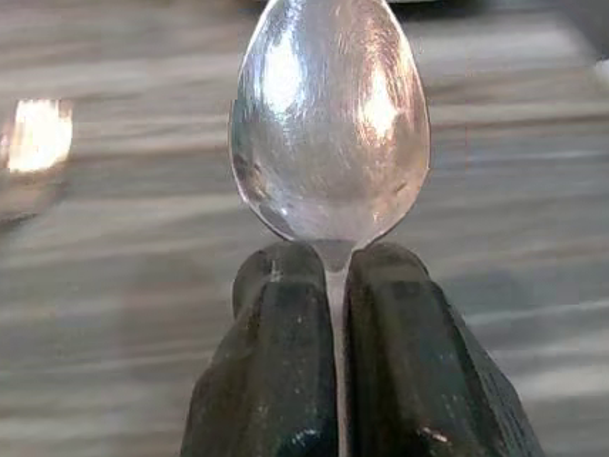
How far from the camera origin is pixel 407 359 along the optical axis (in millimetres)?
65

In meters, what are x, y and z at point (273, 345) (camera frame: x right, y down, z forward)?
(-0.004, 0.014, 0.067)

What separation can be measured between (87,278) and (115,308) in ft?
0.071

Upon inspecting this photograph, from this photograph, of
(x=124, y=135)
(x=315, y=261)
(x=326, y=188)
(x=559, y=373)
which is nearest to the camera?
(x=315, y=261)

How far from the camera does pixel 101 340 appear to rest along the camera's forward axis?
0.178 m

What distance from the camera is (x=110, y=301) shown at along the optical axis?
0.635 feet

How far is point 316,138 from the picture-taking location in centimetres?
11.9

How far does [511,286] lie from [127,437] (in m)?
0.129

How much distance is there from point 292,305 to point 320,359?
11 millimetres

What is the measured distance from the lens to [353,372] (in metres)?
0.077

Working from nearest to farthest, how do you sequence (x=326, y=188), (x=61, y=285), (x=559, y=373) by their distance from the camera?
(x=326, y=188) → (x=559, y=373) → (x=61, y=285)

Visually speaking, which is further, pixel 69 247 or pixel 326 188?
pixel 69 247

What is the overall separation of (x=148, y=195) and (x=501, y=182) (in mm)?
150

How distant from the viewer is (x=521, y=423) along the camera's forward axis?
65mm

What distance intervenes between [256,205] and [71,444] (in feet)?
0.272

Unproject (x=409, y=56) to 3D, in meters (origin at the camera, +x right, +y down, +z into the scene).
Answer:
(0.023, -0.037, 0.129)

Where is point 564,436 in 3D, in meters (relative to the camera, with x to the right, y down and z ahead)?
(0.066, 0.053, 0.148)

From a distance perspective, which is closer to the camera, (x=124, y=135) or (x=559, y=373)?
(x=559, y=373)

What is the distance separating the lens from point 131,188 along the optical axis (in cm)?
25.1

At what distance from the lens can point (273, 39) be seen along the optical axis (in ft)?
0.409

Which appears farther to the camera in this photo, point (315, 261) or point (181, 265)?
point (181, 265)

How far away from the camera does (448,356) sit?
0.066m

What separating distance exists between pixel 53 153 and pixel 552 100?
260mm
